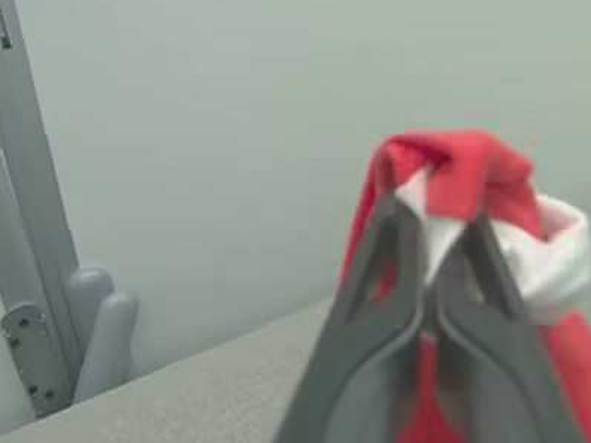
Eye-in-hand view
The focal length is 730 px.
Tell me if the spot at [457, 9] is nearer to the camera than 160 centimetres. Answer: Yes
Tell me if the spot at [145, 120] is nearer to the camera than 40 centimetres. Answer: No
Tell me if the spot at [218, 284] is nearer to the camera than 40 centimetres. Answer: No
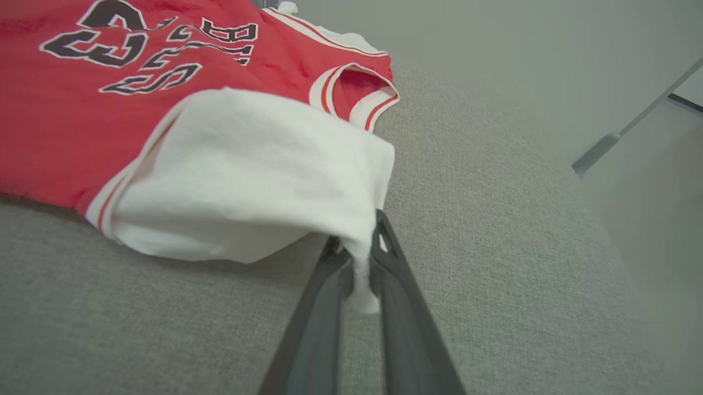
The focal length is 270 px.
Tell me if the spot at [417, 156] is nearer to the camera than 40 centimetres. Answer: Yes
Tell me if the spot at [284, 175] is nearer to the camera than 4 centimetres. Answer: No
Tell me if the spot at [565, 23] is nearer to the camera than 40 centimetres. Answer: No
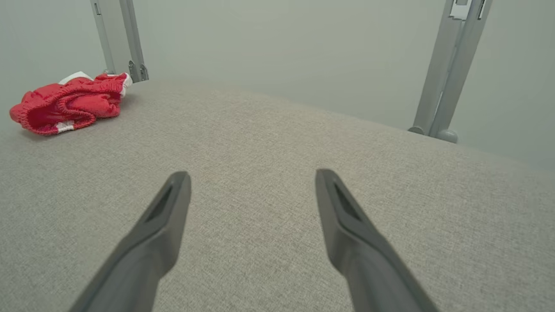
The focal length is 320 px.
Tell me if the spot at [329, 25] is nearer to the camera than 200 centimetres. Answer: Yes
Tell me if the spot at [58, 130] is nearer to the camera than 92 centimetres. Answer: Yes
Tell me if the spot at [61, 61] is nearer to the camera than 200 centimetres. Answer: Yes
